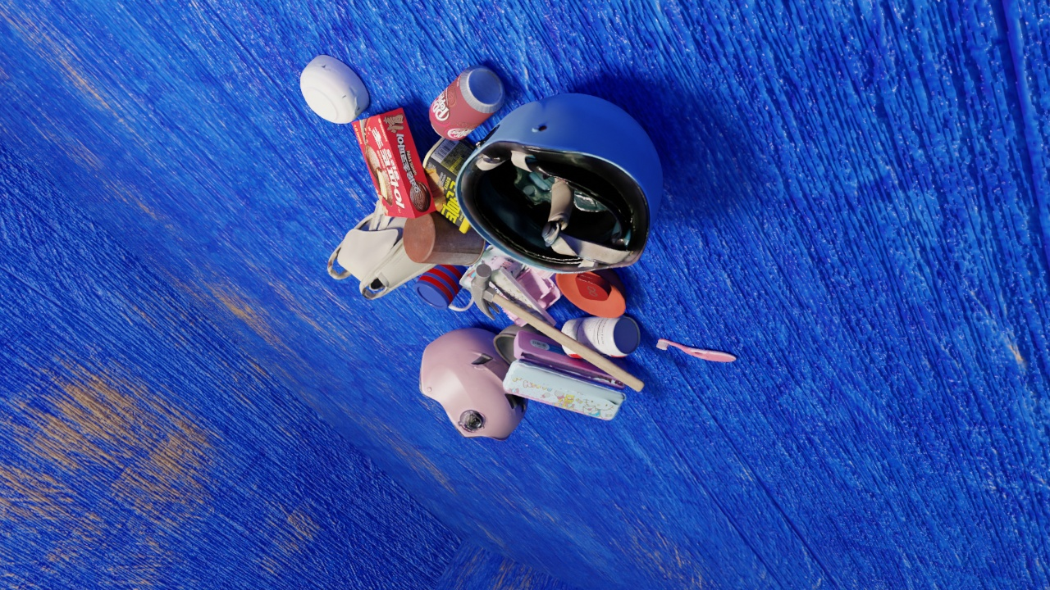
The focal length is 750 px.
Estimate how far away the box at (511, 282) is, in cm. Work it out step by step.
Edge pixels: (459, 281), (556, 321)
Real size ≈ 18.1 cm
Size in the image = √((556 − 459)² + (321 − 281)²) = 105 px
Distance = focal length × real size ÷ size in the image = 750 × 18.1 ÷ 105 = 129.3 cm
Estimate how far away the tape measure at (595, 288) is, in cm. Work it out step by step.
Edge pixels: (577, 286), (611, 286)
Real size ≈ 5.2 cm
Size in the image = 611 − 577 = 34 px
Distance = focal length × real size ÷ size in the image = 750 × 5.2 ÷ 34 = 114.7 cm
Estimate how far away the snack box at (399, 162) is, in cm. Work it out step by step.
Edge pixels: (376, 114), (413, 218)
Real size ≈ 16.5 cm
Size in the image = √((413 − 376)² + (218 − 114)²) = 110 px
Distance = focal length × real size ÷ size in the image = 750 × 16.5 ÷ 110 = 112.5 cm
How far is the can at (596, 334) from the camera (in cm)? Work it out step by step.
Edge pixels: (561, 330), (639, 328)
Real size ≈ 13.2 cm
Size in the image = √((639 − 561)² + (330 − 328)²) = 78 px
Distance = focal length × real size ÷ size in the image = 750 × 13.2 ÷ 78 = 126.9 cm
